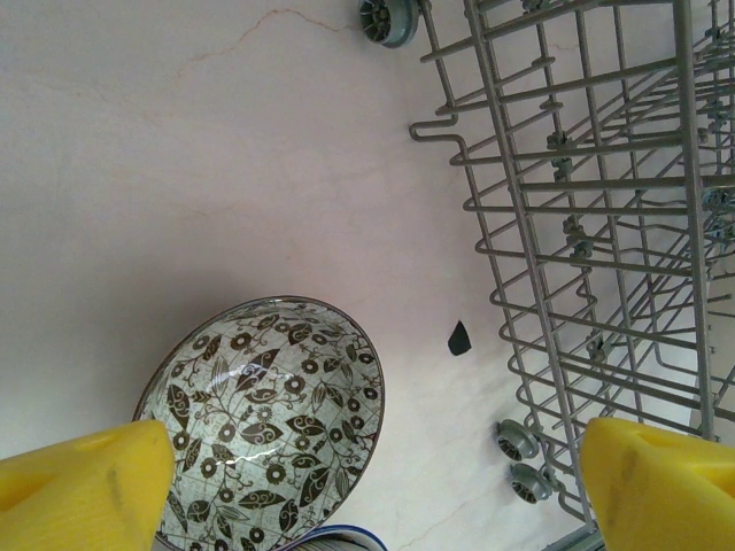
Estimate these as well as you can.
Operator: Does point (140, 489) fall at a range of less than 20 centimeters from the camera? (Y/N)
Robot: Y
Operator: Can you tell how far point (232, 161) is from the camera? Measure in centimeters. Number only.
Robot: 22.6
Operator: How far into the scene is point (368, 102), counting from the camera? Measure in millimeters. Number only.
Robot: 269
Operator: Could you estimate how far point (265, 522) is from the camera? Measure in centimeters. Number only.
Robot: 21.0
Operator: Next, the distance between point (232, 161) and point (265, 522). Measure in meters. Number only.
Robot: 0.175
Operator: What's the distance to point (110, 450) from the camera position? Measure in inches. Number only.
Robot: 3.0
